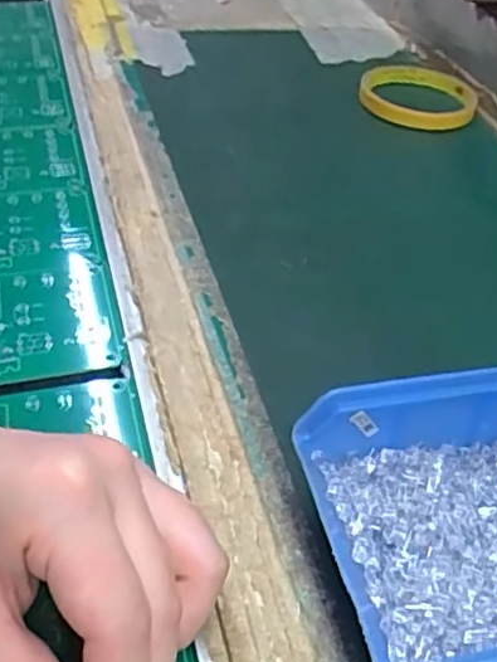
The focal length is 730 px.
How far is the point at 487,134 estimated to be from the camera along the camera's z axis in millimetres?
534

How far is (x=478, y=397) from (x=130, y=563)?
5.44 inches

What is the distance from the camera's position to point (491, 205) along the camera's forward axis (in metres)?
0.452

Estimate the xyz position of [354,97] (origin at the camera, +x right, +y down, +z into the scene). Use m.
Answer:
(0.081, -0.175, 0.570)

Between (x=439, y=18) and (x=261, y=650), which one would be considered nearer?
(x=261, y=650)

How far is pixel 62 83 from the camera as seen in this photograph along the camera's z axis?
0.569 meters

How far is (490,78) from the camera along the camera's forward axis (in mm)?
549

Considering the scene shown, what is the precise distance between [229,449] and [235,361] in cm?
4.9

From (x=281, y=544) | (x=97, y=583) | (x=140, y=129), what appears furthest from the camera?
(x=140, y=129)

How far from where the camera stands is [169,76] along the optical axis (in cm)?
58.4

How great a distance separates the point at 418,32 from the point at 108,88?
11.28 inches

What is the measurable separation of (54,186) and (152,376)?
0.601 ft

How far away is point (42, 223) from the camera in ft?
1.396

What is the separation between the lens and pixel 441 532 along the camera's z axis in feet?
0.801

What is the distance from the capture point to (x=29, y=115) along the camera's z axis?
530 mm

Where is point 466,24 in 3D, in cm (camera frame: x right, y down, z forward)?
(16.7, -23.2, 57.4)

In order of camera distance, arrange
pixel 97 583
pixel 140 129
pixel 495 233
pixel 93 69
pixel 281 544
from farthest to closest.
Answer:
pixel 93 69 > pixel 140 129 > pixel 495 233 > pixel 281 544 > pixel 97 583

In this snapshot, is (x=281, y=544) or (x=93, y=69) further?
(x=93, y=69)

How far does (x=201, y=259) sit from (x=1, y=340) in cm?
10.5

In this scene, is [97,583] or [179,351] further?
[179,351]

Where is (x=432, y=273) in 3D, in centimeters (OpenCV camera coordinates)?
(10.3, -3.1, 40.8)

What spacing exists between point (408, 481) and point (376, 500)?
15mm

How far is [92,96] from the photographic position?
1.766 ft
